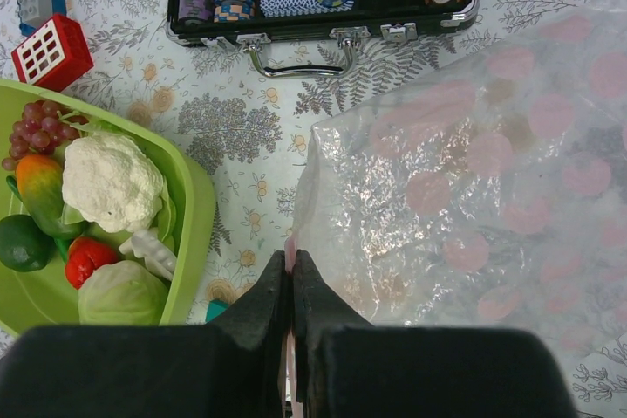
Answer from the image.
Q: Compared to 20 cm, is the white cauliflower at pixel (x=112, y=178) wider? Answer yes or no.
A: no
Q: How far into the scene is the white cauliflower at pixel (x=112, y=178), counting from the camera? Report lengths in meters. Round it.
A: approximately 0.37 m
